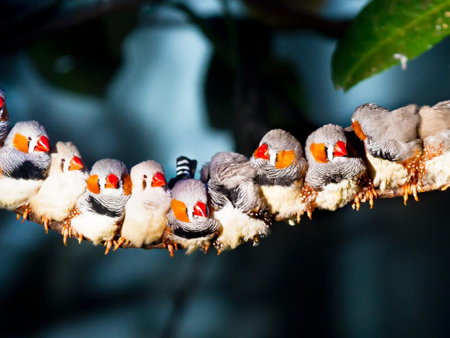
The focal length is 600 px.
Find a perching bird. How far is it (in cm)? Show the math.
Pixel: (390, 145)
Endpoints: (374, 103), (405, 204)
Size in pixels = sqrt((405 - 374)**2 + (204 - 103)**2) = 106 px
True size ~ 7.3 cm
Distance from the camera = focal length * true size / size in pixels = 600 * 7.3 / 106 = 41.3 cm
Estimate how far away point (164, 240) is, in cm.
42.7
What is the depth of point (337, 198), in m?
0.421
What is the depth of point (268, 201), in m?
0.424
